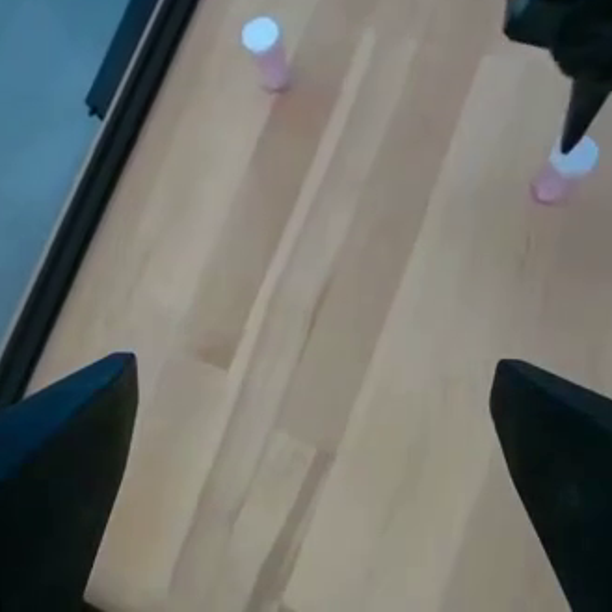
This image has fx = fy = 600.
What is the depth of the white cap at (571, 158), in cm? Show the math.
Real size ~ 2.7 cm
Edge pixels: (551, 162), (597, 153)
Size in pixels = sqrt((597 - 551)**2 + (162 - 153)**2) = 47 px
Distance = focal length * real size / size in pixels = 600 * 2.7 / 47 = 34.5 cm
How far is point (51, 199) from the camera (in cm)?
146.3
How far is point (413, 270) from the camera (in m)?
0.43
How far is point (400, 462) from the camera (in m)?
0.41
